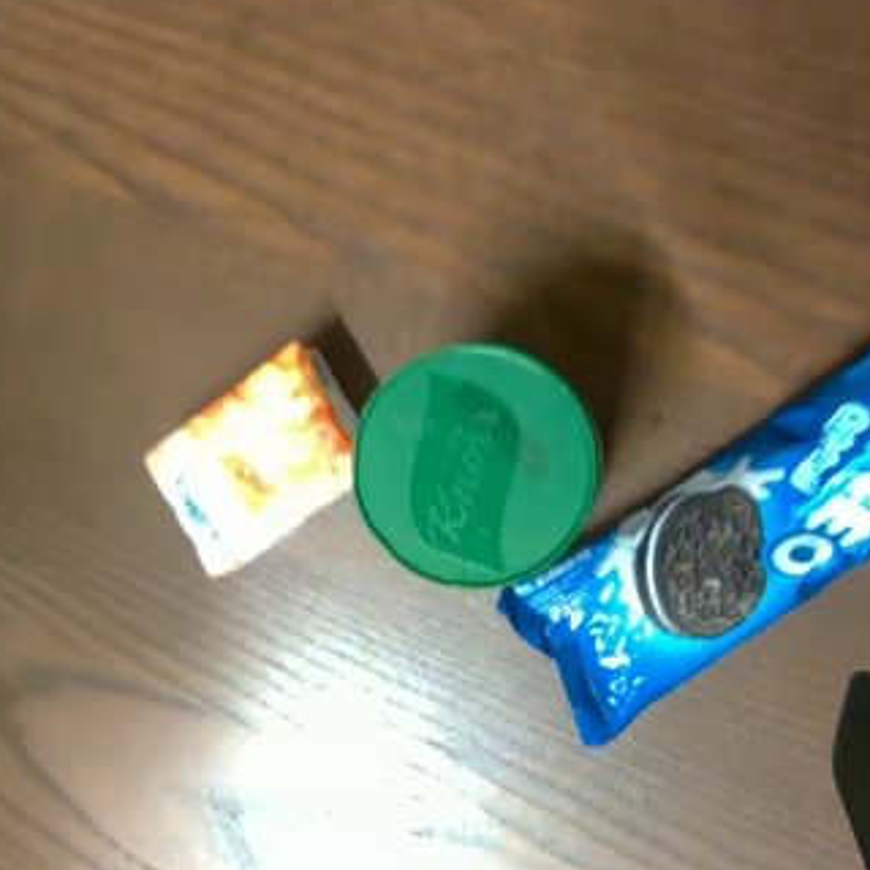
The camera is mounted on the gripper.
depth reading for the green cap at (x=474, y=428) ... 23.4 cm.
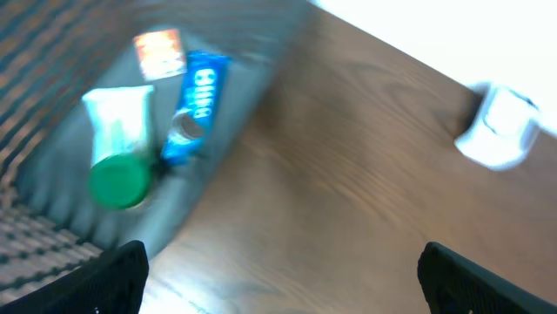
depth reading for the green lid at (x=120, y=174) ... 33.8 cm.
